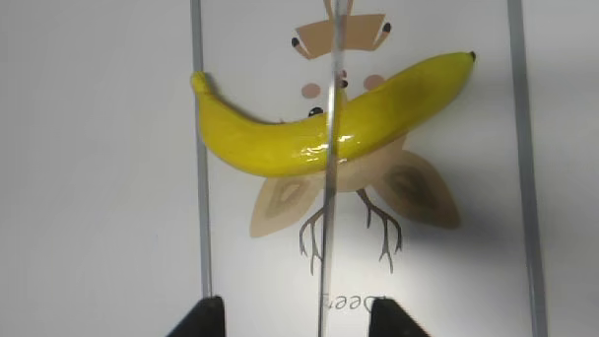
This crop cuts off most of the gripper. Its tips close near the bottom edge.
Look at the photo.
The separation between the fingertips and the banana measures 20 cm.
